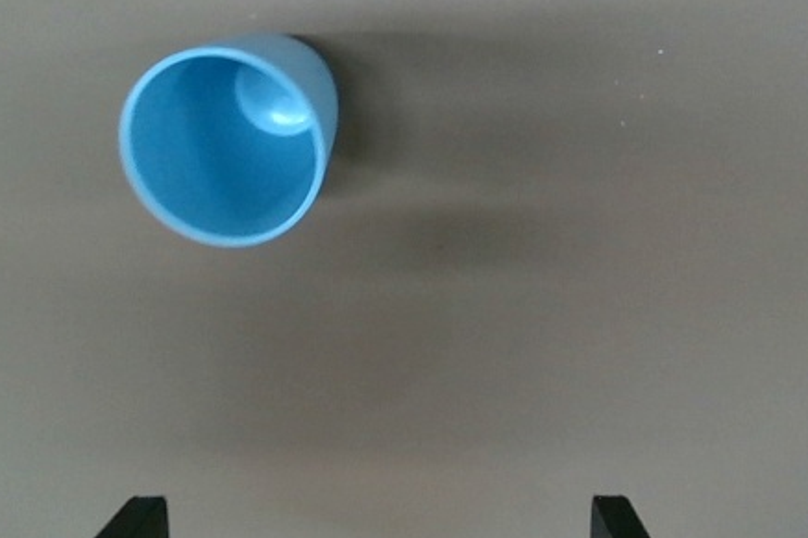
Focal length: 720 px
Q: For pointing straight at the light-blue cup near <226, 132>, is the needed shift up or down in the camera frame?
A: up
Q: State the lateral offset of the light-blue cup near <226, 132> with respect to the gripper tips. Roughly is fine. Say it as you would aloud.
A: eighty-nine millimetres left
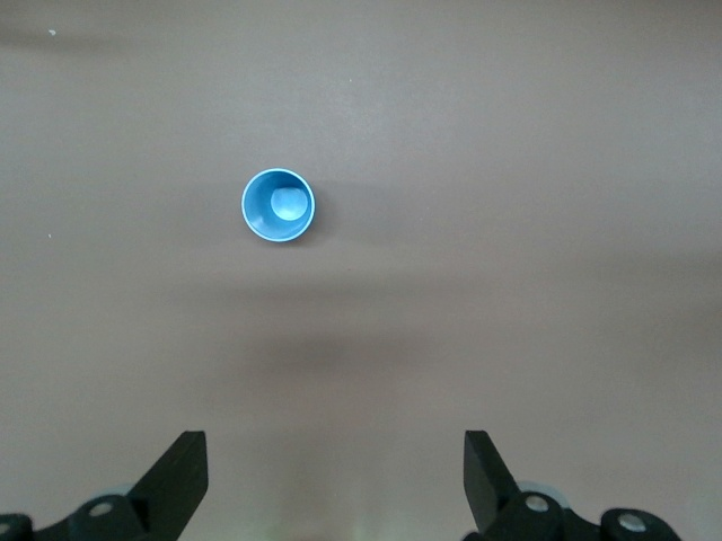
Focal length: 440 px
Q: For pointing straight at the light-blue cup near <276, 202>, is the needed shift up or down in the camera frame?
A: up
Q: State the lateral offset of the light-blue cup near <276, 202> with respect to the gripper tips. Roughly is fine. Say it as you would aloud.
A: one hundred four millimetres left
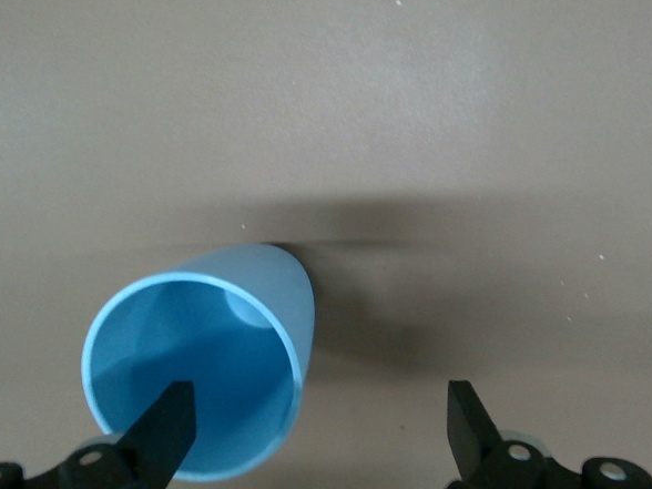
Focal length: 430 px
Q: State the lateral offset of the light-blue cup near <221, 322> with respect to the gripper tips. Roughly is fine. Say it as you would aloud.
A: sixty-two millimetres left
